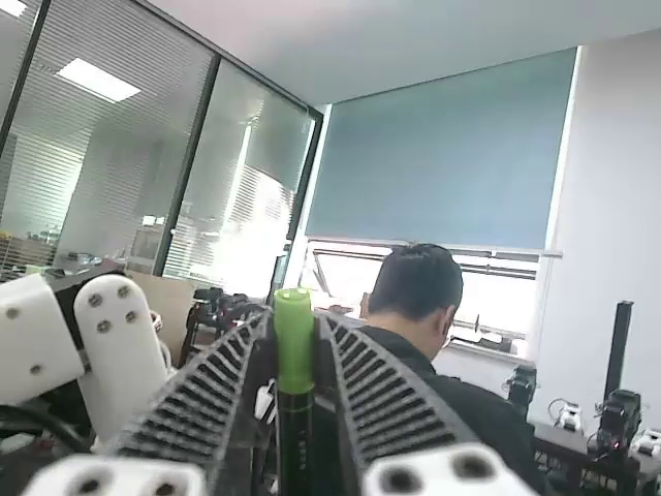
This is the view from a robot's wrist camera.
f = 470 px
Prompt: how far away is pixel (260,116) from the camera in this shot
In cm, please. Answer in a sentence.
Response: Looking through the camera, pixel (260,116) is about 382.7 cm away.

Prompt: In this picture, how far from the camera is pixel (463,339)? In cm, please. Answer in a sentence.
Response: Pixel (463,339) appears at a camera distance of 273.1 cm.

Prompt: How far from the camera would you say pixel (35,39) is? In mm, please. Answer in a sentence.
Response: The estimated depth of pixel (35,39) from the camera is 2861 mm.

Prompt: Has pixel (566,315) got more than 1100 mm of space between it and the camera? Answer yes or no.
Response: Yes

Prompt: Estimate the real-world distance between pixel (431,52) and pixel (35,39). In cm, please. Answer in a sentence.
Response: Measured point to point, pixel (431,52) and pixel (35,39) are 245.0 cm apart.

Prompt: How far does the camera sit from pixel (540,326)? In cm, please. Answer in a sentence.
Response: From where the picture was taken, pixel (540,326) is about 239.5 cm away.

